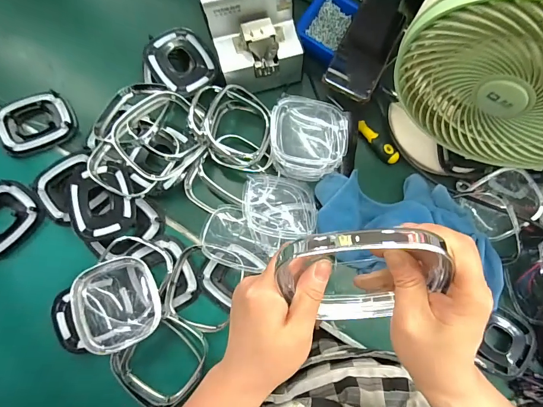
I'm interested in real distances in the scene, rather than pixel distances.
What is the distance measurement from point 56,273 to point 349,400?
1.633ft

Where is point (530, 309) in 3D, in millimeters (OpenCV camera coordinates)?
(401, 164, 489)

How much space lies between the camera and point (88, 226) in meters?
0.54

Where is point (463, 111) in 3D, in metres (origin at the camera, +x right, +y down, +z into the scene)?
(0.220, -0.105, 0.382)

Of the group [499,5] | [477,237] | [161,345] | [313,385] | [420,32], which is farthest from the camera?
[161,345]

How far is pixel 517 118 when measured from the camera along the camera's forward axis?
34.6 centimetres

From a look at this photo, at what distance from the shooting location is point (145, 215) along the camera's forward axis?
1.814 feet

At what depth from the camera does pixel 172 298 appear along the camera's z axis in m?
0.52

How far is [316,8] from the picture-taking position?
0.59 metres

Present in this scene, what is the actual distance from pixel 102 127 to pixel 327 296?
0.44 m

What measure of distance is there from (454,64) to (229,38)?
0.32 meters

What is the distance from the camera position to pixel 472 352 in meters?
0.21

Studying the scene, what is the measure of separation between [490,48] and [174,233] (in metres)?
0.46

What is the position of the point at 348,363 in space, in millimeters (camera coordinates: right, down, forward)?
(93, 192, 401)

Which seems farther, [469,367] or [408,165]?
[408,165]

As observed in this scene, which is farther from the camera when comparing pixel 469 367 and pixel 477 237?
pixel 477 237

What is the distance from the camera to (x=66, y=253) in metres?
0.60

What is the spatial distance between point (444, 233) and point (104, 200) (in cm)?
49.4

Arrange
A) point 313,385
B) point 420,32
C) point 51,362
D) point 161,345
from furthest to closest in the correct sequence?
point 51,362 → point 161,345 → point 313,385 → point 420,32

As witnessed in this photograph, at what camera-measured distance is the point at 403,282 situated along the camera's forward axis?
0.793 feet

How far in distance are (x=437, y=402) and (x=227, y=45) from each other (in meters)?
0.51

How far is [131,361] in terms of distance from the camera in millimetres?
514

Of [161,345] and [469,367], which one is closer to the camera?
[469,367]
